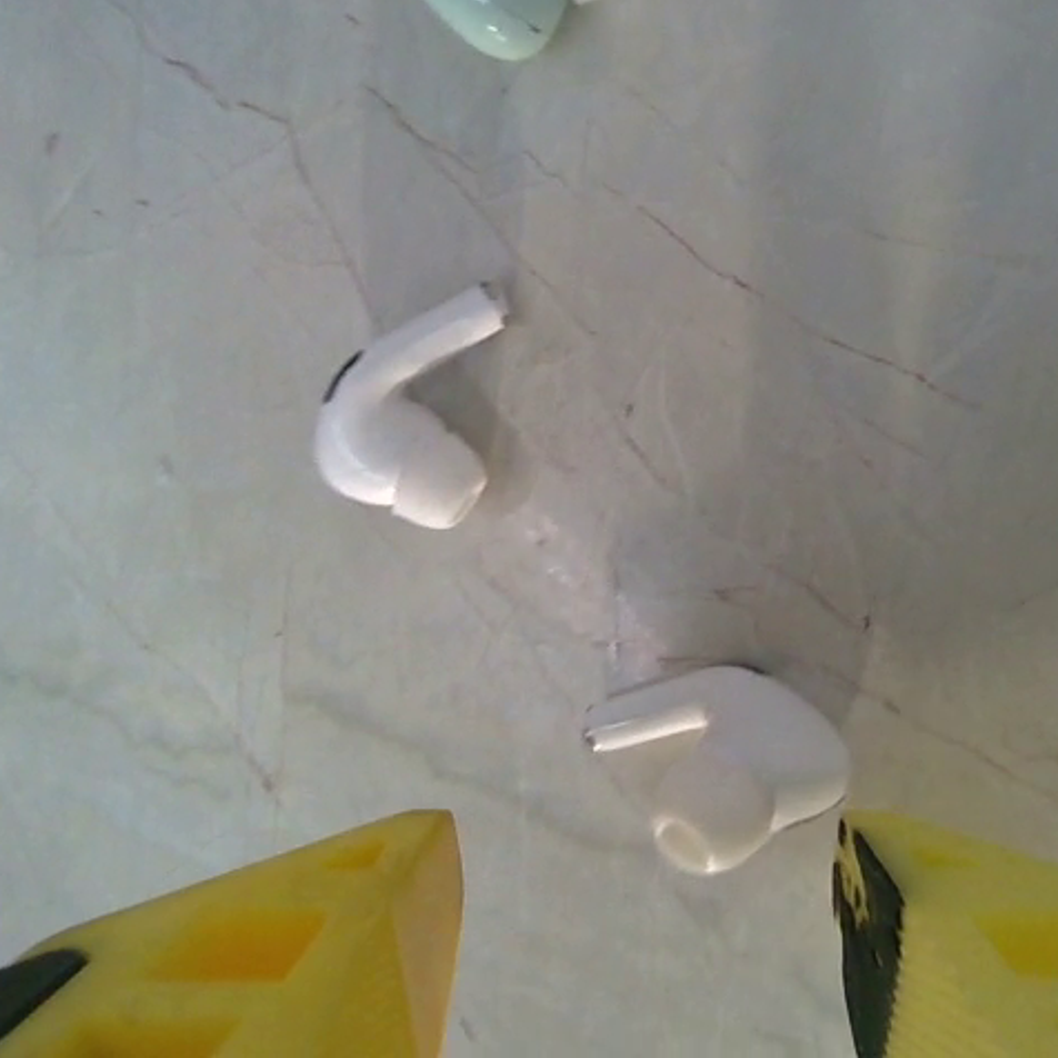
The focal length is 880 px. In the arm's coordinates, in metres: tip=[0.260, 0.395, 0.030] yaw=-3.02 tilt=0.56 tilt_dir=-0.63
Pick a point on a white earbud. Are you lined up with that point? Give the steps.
White earbud: pixel (732, 770)
Spot straight below the gripper: (702, 798)
Gap right in the image: about 0.009 m
Gap up in the image: about 0.010 m
Image right, in the arm's axes = (cos(yaw), sin(yaw)) = (cos(-3.02), sin(-3.02)) = (-0.993, -0.121)
Image up, in the arm's axes = (-sin(yaw), cos(yaw)) = (0.121, -0.993)
Move = gap right * image right + gap up * image up = 0.009 * (-0.993, -0.121) + 0.010 * (0.121, -0.993) = (-0.008, -0.011) m
Target = tip + move = (0.260, 0.395) + (-0.008, -0.011) = (0.252, 0.384) m
Distance to move = sqrt((-0.008)^2 + (-0.011)^2) = 0.014 m
Lined up (within 0.02 m)? 0.014 < 0.02, so yes
